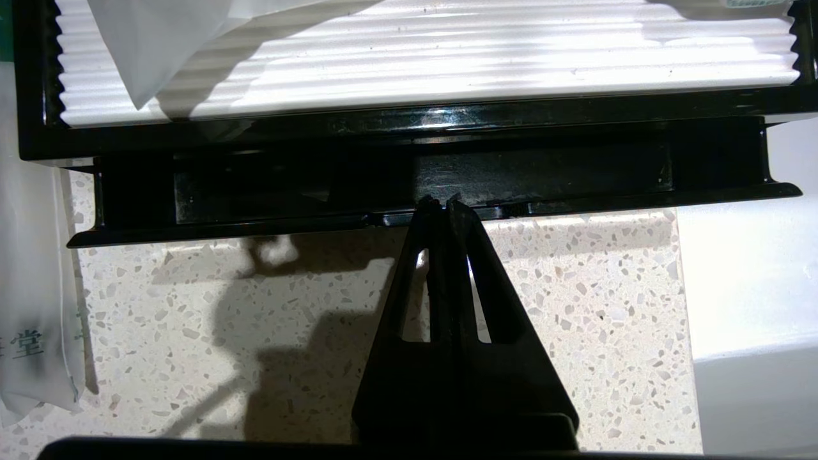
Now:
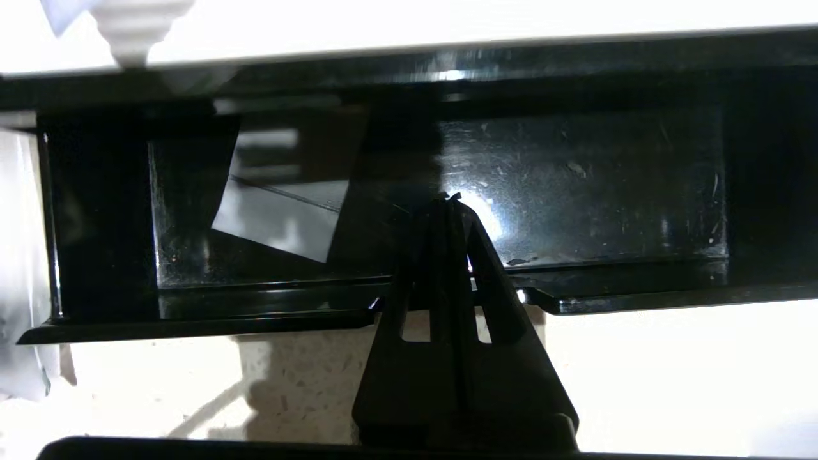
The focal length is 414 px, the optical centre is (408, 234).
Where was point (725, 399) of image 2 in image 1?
[681, 396]
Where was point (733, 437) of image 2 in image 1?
[689, 430]
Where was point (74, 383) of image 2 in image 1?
[96, 392]
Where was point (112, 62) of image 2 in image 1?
[163, 116]
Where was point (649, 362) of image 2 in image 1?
[615, 364]
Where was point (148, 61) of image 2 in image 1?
[191, 115]
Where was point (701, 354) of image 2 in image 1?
[659, 356]
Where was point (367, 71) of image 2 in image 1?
[372, 124]
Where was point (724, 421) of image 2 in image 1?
[681, 416]
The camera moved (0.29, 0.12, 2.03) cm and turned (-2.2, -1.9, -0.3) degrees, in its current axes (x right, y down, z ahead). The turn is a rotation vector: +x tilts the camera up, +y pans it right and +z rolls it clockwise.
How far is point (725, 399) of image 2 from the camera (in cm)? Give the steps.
Same point in image 1: (681, 396)
Lens distortion: small
Without the rotation = (681, 396) rotated by (2.2, 1.9, 0.3) degrees = (696, 383)
Parallax in x = 696 - 725 = -29 px
Pixels from centre = 696 - 408 = 288 px
Depth = (focal length * move right - pixels from centre * move ahead) / parallax = (414 * 0.29 - 288 * 2.03) / (-29) = (120.06 - 584.64) / (-29) = -464.58 / (-29) = 16.0 cm
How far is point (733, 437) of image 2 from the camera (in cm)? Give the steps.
Same point in image 1: (689, 430)
Lens distortion: small
Without the rotation = (689, 430) rotated by (2.2, 1.9, 0.3) degrees = (703, 417)
Parallax in x = 703 - 733 = -30 px
Pixels from centre = 703 - 408 = 295 px
Depth = (focal length * move right - pixels from centre * move ahead) / parallax = (414 * 0.29 - 295 * 2.03) / (-30) = (120.06 - 598.85) / (-30) = -478.79 / (-30) = 16.0 cm
